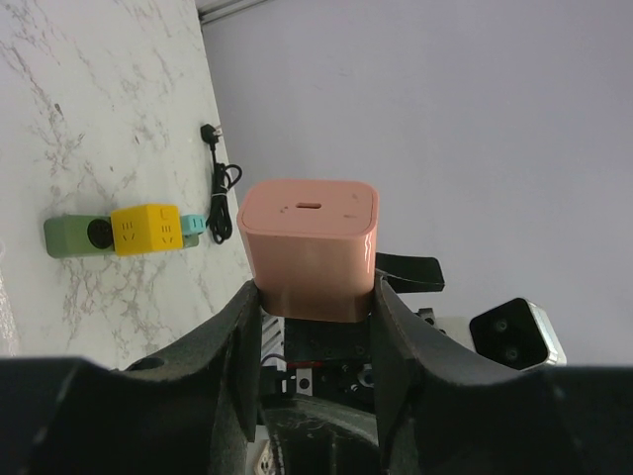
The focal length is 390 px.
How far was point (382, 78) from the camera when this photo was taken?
0.819 m

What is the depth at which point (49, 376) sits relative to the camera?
0.034m

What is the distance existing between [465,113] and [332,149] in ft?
0.935

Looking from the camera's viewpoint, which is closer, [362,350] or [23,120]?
[362,350]

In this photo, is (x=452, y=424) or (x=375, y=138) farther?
(x=375, y=138)

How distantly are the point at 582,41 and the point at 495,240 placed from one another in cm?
40.4

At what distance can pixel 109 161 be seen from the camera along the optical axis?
0.537m

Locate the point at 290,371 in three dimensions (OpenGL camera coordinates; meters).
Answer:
(-0.018, -0.076, -0.222)

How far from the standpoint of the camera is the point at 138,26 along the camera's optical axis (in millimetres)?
644

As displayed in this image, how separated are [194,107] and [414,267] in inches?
26.50

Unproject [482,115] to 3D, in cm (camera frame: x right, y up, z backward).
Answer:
(32.2, 24.9, -77.6)

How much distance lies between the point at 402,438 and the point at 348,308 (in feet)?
0.209

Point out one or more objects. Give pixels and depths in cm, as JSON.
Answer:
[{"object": "salmon pronged block", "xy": [309, 242], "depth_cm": 11.2}]

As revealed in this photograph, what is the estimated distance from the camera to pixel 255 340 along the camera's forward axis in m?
0.105

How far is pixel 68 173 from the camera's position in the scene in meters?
0.472

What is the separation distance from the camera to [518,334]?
22.4 centimetres

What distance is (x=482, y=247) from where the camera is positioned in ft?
2.659

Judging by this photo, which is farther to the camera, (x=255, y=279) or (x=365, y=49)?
(x=365, y=49)
